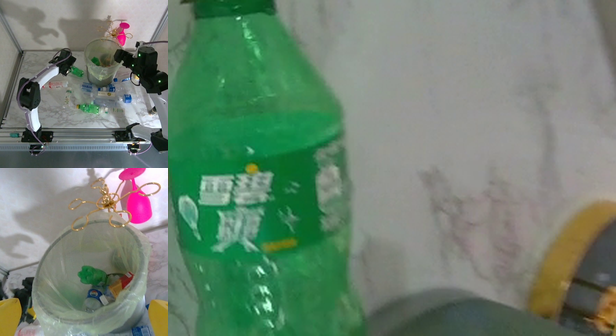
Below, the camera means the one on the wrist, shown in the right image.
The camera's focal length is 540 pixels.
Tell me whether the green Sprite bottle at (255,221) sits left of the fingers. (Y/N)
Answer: Y
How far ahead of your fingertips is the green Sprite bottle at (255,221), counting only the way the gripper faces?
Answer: about 2.4 inches
